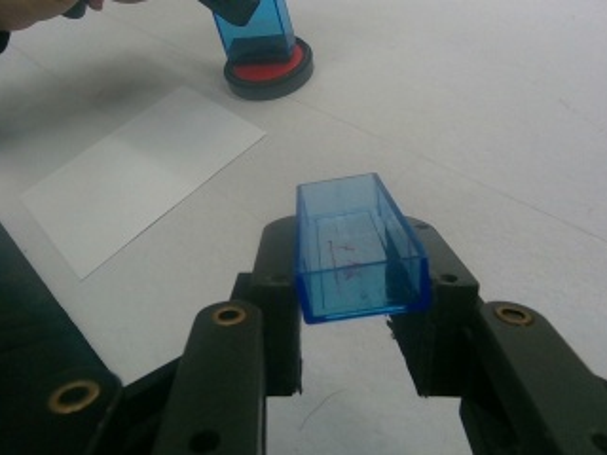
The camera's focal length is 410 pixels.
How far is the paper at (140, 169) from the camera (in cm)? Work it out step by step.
Real span ≈ 14.5 cm
Edges: (51, 238), (221, 107)
Apparent span = √((221 − 51)² + (238 − 107)²) = 215 px
Distance = focal length × real span / apparent span = 410 × 14.5 / 215 = 27.7 cm
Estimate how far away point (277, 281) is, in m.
0.079
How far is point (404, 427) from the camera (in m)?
0.162
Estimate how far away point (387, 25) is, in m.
0.334
